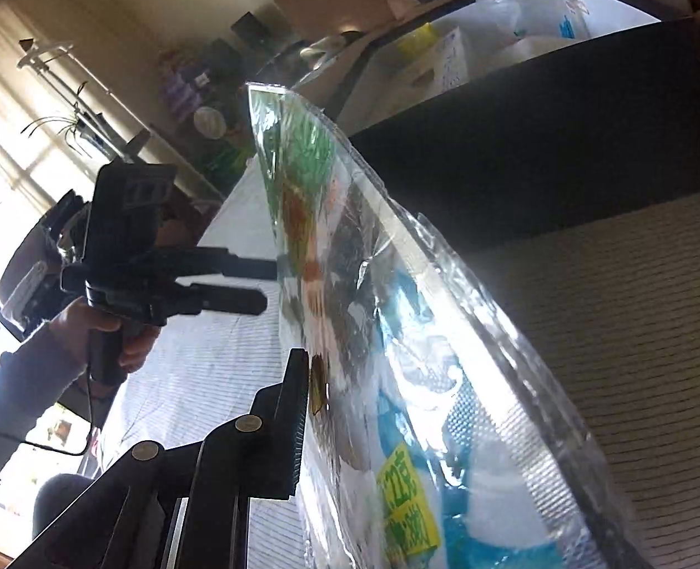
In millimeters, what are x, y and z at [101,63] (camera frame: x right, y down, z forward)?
(-1493, -1337, 1336)

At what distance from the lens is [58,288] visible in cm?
88.6

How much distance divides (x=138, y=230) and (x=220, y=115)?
180.9 centimetres

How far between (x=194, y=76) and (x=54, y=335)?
6.631ft

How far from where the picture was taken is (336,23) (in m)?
1.301

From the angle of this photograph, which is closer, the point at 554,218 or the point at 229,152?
the point at 554,218

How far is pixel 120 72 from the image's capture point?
143.5 cm

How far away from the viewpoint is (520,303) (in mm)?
193

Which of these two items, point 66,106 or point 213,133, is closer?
point 66,106

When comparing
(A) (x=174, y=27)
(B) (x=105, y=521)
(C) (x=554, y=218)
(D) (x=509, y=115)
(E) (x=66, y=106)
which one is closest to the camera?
(B) (x=105, y=521)

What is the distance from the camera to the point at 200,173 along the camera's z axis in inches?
58.08

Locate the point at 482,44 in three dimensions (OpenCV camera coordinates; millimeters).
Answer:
(163, -279, 309)

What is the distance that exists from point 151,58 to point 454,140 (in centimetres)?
240.0

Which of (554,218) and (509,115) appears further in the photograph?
(554,218)

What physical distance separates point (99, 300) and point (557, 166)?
31.7 cm

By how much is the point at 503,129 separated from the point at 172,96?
7.336 ft

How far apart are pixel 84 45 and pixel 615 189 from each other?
250.1 centimetres

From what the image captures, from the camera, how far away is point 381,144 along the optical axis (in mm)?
174

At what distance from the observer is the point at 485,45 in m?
0.305

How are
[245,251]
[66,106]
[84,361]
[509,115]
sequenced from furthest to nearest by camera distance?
1. [66,106]
2. [245,251]
3. [84,361]
4. [509,115]

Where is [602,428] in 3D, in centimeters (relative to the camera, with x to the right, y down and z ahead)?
(12.3, 7.1, 12.2)

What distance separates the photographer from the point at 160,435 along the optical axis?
0.347m

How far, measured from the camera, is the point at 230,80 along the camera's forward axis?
1708mm
